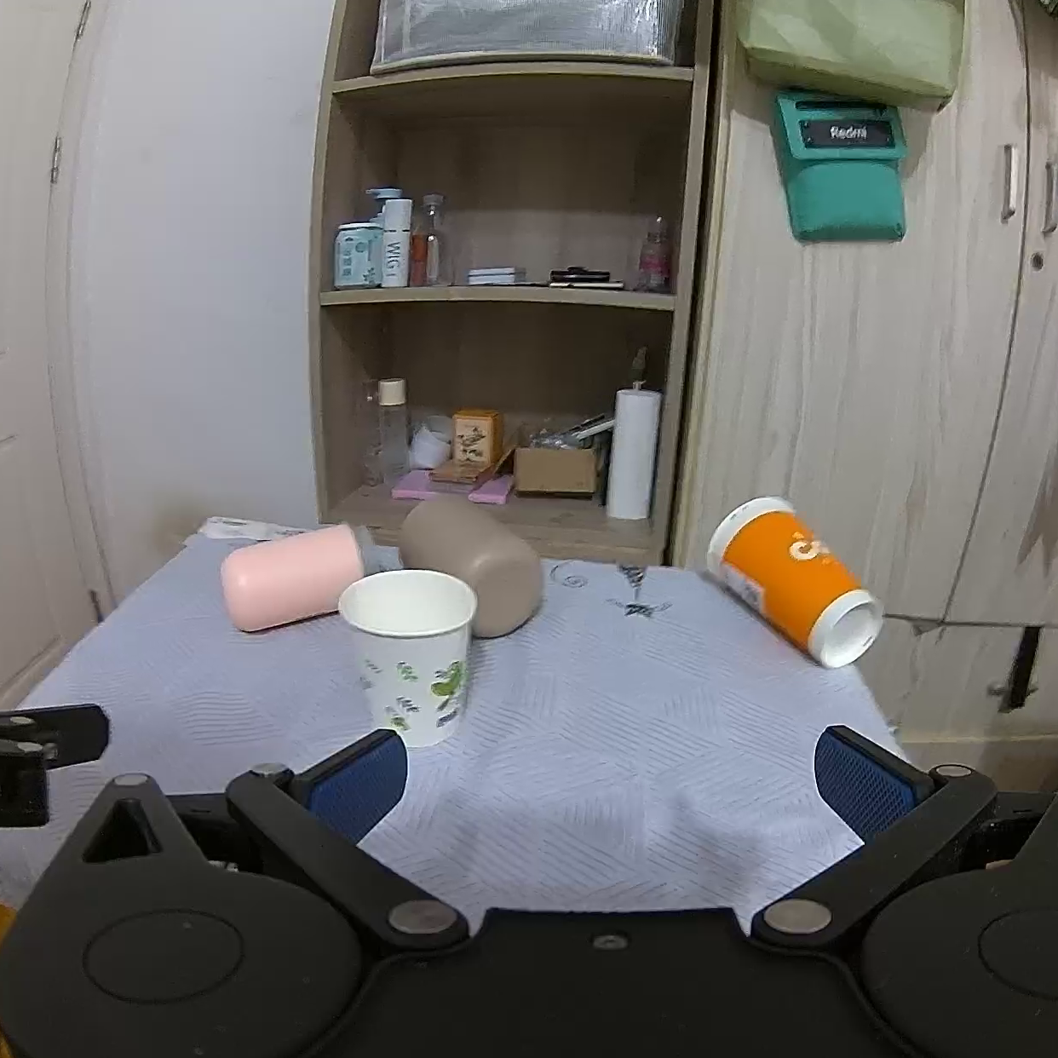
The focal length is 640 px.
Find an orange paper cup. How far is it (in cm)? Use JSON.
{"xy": [796, 577], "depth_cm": 44.8}
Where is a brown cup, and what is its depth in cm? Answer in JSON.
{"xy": [475, 563], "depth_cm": 40.4}
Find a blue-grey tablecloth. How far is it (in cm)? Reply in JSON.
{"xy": [641, 725], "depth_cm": 37.1}
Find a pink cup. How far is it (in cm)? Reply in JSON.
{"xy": [290, 574], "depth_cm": 40.3}
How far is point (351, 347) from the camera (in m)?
0.82
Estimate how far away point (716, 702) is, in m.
0.40
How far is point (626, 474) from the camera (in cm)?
86.2
